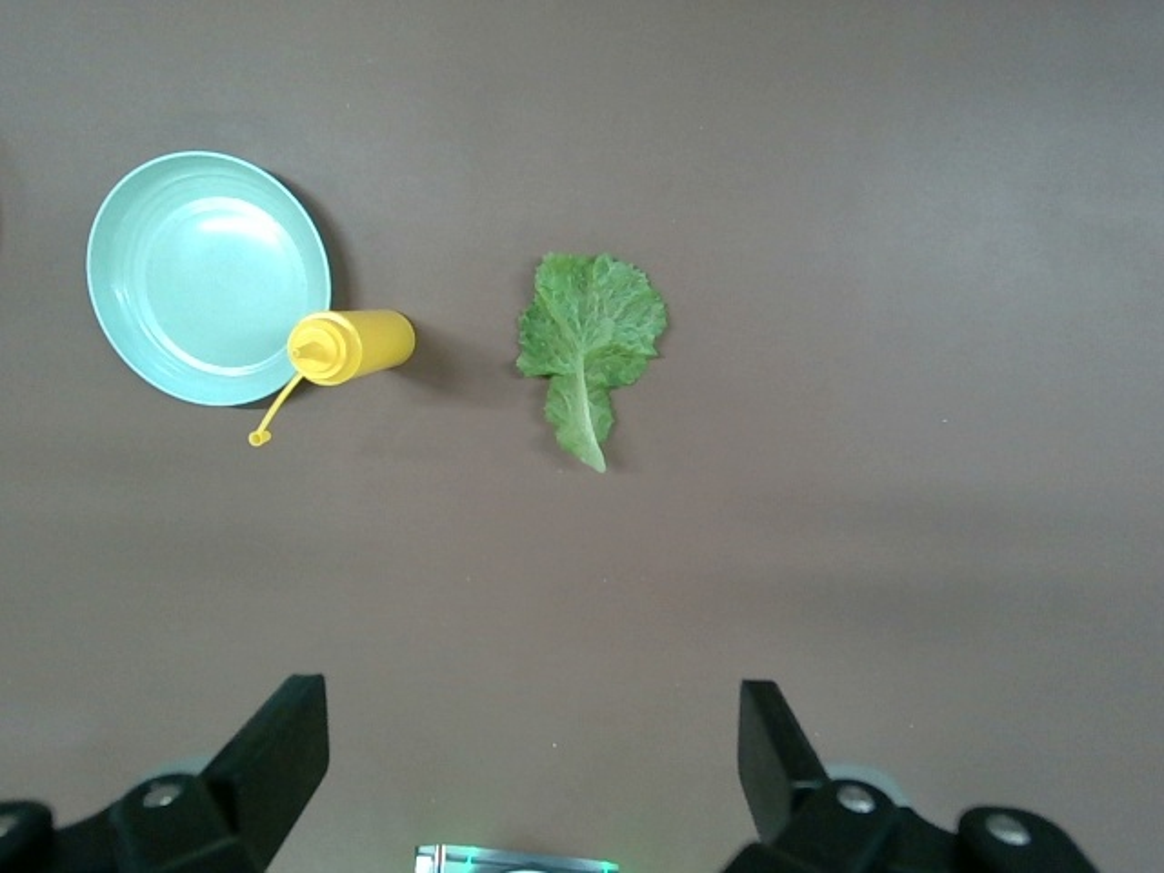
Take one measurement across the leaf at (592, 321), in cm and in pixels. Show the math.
Actual size: about 13.9 cm
Opposite edges: (548, 419), (620, 262)
Size in the image = sqrt((620 - 548)^2 + (419 - 262)^2) = 173 px
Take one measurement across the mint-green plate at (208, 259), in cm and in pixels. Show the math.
Actual size: about 19.8 cm
Opposite edges: (149, 383), (259, 169)
Size in the image = sqrt((259 - 149)^2 + (383 - 169)^2) = 241 px
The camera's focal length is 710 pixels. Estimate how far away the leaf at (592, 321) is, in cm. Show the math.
Depth = focal length * actual size / size in the image = 710 * 13.9 / 173 = 57.0 cm
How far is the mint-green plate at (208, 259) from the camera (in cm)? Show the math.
Depth = focal length * actual size / size in the image = 710 * 19.8 / 241 = 58.3 cm
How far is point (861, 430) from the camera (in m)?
0.58
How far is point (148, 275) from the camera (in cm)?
57.5
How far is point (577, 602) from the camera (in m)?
0.62
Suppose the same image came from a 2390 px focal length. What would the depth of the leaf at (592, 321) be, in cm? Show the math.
Depth = focal length * actual size / size in the image = 2390 * 13.9 / 173 = 192.0 cm
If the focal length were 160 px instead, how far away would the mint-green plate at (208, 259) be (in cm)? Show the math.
Depth = focal length * actual size / size in the image = 160 * 19.8 / 241 = 13.1 cm
